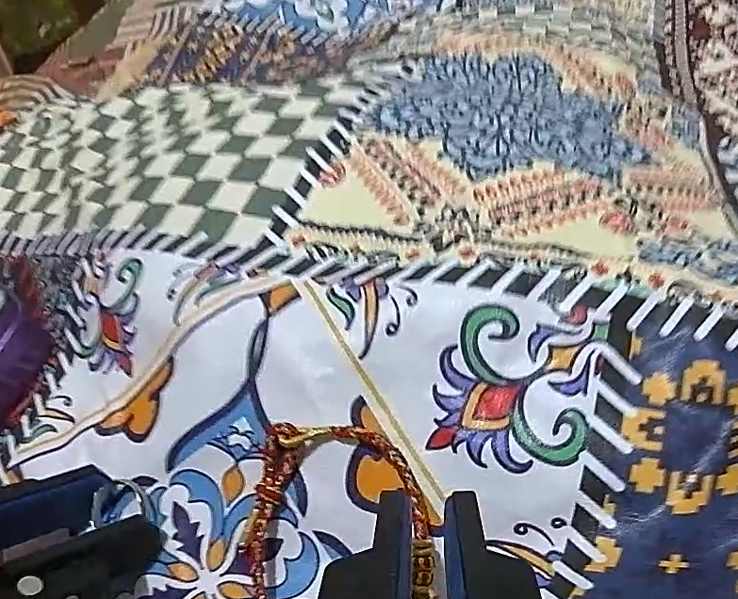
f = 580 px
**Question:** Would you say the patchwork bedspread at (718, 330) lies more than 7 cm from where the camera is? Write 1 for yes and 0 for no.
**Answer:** 1

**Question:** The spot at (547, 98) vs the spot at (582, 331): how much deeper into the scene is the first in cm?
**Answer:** Depth difference is 11.5 cm.

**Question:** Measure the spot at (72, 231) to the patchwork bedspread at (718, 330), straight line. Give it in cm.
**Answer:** Somewhere around 25.3 cm.

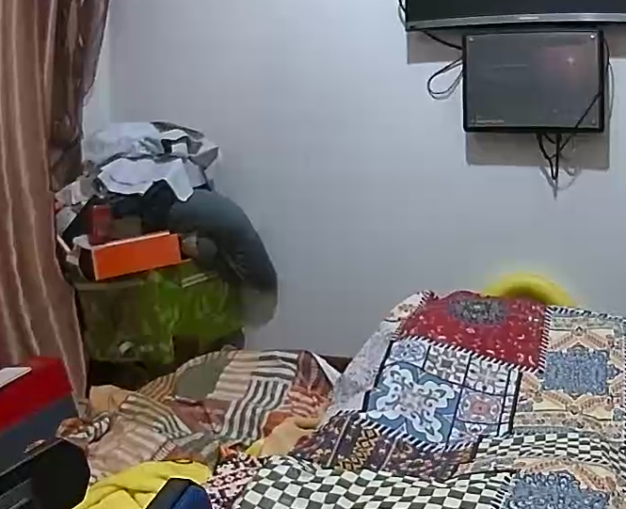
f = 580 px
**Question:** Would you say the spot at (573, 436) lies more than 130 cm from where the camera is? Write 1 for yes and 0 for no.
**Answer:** 0

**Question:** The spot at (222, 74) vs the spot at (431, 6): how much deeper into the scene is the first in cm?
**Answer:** Depth difference is 46.9 cm.

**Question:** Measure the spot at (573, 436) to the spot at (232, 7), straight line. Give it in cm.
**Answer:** Somewhere around 184.3 cm.

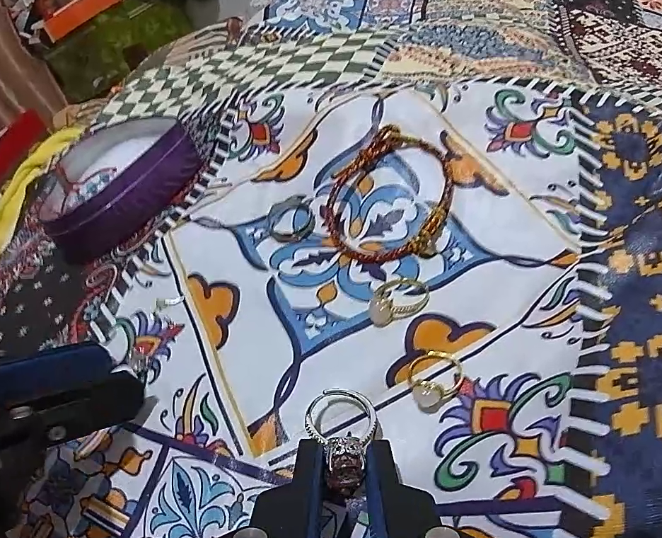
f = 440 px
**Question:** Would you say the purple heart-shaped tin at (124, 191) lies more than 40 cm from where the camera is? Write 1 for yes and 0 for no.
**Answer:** 0

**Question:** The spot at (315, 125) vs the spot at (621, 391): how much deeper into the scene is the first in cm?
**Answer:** Depth difference is 13.4 cm.

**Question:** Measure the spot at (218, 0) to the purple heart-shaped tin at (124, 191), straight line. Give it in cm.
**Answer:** Somewhere around 171.1 cm.

